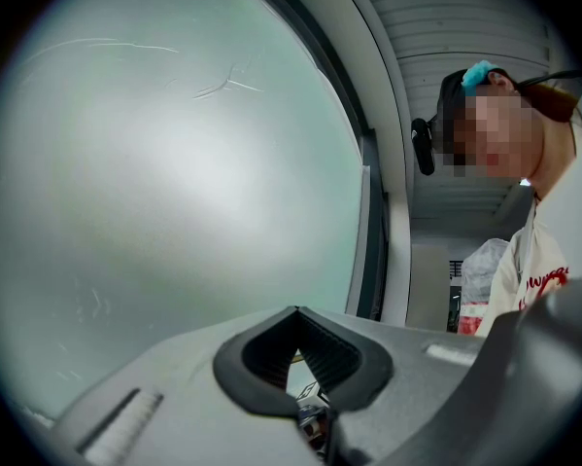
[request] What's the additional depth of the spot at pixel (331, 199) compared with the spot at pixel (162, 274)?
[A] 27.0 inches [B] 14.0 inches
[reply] B
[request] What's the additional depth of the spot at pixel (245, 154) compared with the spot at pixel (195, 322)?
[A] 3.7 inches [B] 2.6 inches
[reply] B
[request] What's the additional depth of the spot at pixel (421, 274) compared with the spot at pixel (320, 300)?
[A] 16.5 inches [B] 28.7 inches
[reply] B
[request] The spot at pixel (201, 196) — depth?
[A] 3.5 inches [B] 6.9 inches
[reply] B
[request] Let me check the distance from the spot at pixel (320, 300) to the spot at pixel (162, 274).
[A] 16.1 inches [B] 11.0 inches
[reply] A
